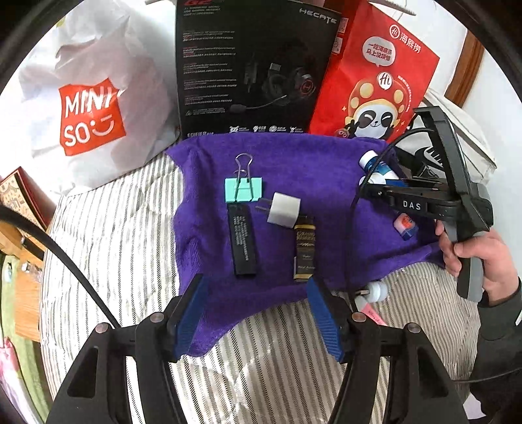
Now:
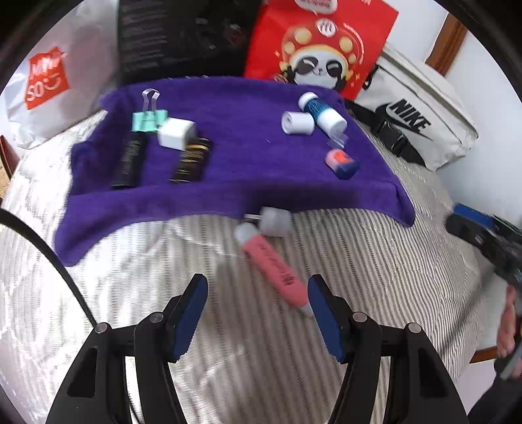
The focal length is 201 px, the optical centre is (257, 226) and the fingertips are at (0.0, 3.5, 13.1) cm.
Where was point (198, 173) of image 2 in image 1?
[314, 255]
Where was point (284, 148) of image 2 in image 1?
[365, 217]
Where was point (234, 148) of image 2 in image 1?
[330, 221]
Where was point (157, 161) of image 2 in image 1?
[268, 240]
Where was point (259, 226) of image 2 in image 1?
[367, 298]
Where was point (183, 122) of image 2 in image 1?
[291, 199]
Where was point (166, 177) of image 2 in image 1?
[287, 262]
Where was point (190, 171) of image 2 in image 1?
[311, 256]
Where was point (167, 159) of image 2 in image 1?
[278, 239]
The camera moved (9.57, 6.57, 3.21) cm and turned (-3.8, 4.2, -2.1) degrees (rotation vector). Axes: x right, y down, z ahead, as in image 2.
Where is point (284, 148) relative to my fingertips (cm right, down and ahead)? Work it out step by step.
Same point in image 1: (365, 217)
Lens distortion: too large to triangulate
Estimated depth: about 21.6 cm
Right of the camera: about 3.1 cm
Down from the camera: about -8.9 cm
From the fingertips = (right, down, depth) - fingertips = (3.1, -8.9, 21.6) - (0.0, 3.5, 13.1) = (3.1, -12.4, 8.5) cm
Between the fingers? no
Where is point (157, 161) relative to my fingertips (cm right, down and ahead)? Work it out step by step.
Same point in image 1: (268, 240)
Lens distortion: too large to triangulate
Estimated depth: about 17.3 cm
Right of the camera: about -9.9 cm
Down from the camera: about -6.4 cm
From the fingertips = (right, down, depth) - fingertips = (-9.9, -6.4, 17.3) - (0.0, 3.5, 13.1) = (-9.9, -9.9, 4.2) cm
Between the fingers? no
